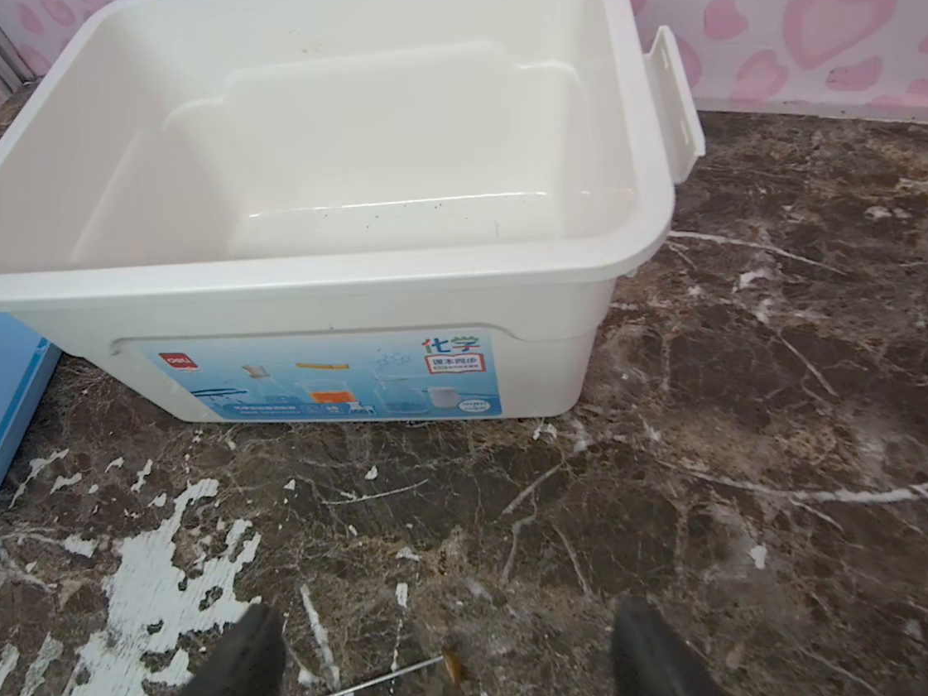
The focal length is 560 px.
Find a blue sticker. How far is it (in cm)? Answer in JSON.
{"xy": [401, 372], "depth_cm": 29.0}
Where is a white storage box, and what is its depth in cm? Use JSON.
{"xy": [318, 197], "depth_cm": 45.4}
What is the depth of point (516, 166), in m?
0.43
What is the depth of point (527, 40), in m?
0.36
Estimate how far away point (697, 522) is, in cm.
30.2
